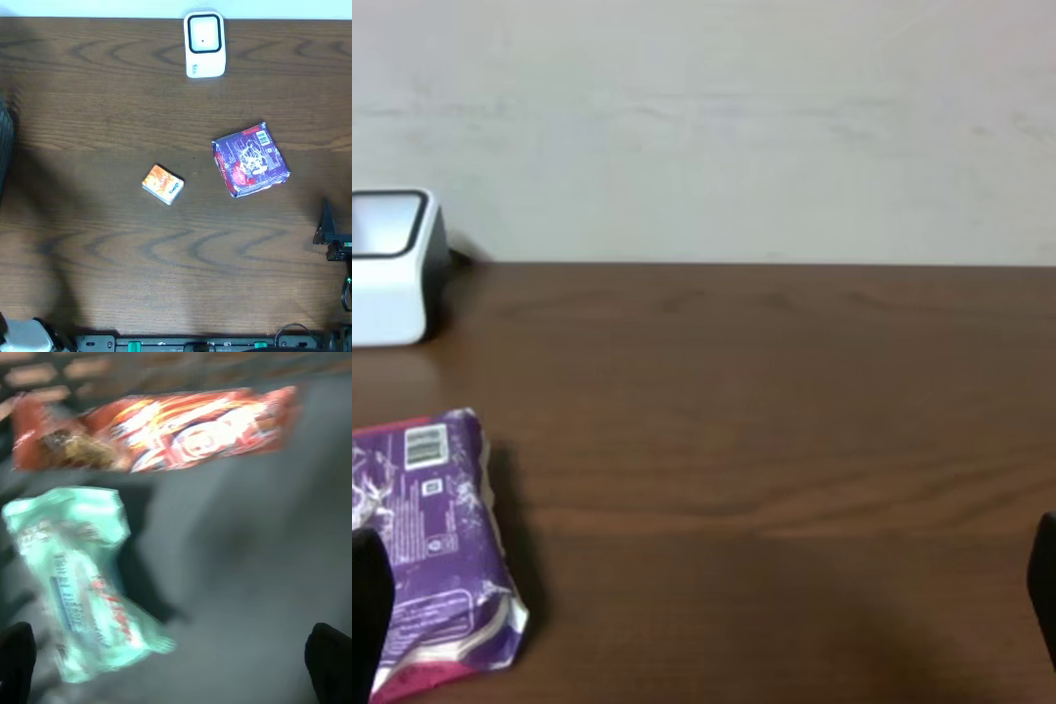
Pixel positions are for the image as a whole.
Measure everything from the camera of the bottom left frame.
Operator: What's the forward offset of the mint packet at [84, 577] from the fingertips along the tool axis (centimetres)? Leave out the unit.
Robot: 6.2
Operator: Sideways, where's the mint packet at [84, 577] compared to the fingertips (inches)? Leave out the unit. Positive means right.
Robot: -1.7
